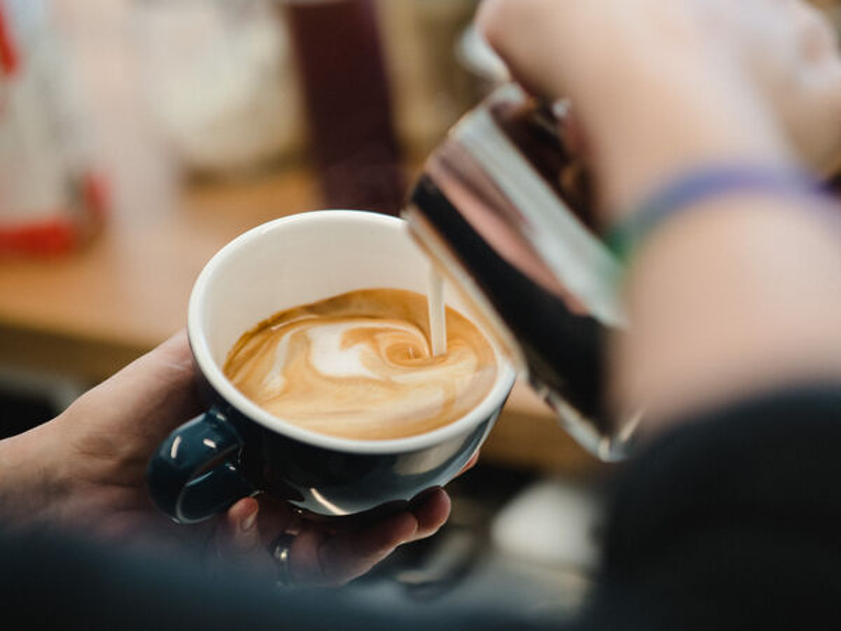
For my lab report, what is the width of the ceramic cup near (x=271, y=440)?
9.1 cm
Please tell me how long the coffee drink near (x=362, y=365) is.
8.7 cm
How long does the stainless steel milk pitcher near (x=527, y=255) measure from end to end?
10.1 cm
